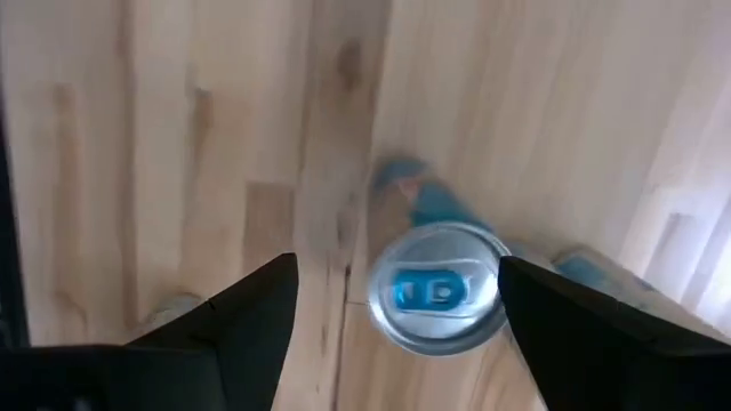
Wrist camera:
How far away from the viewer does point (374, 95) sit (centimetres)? approximately 28.0 centimetres
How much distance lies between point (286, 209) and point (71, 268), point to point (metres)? approximately 0.194 metres
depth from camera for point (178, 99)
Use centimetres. approximately 27.7 centimetres
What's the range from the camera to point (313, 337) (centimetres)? approximately 33.9 centimetres
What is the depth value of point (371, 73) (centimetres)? approximately 27.6 centimetres
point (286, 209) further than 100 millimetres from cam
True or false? true
